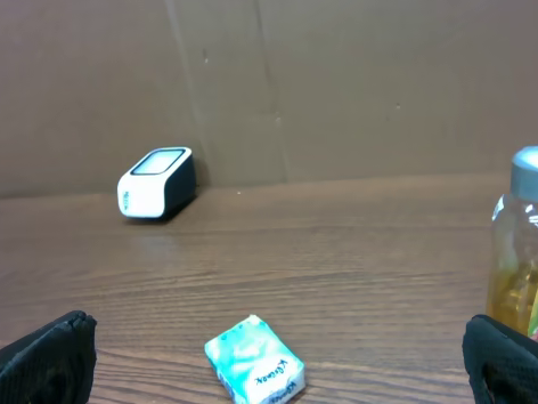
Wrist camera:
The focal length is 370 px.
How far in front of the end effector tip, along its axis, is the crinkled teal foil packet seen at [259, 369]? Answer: ~12.3 centimeters
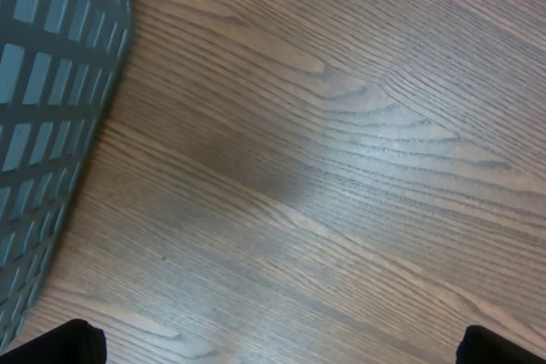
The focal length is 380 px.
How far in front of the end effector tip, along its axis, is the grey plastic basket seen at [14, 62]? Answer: ~10.1 centimeters
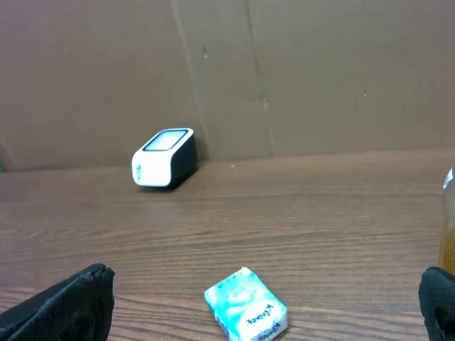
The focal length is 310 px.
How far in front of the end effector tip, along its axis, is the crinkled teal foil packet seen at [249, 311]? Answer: ~12.4 centimeters
